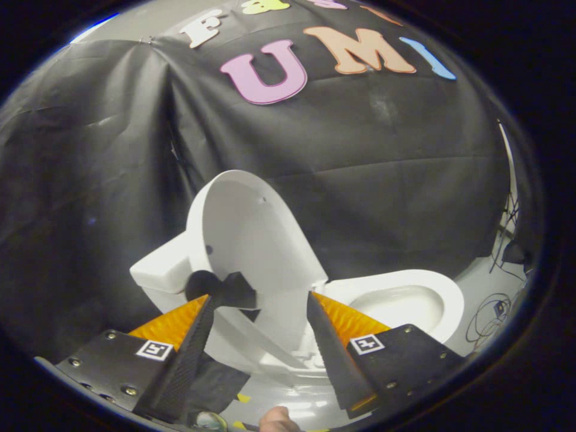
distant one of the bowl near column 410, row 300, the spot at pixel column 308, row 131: spot at pixel column 308, row 131
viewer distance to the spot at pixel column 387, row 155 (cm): 61
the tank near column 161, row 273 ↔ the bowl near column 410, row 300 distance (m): 0.55
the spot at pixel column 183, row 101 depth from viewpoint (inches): 22
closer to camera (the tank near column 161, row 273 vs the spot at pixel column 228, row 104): tank near column 161, row 273
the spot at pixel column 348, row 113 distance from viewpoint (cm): 58
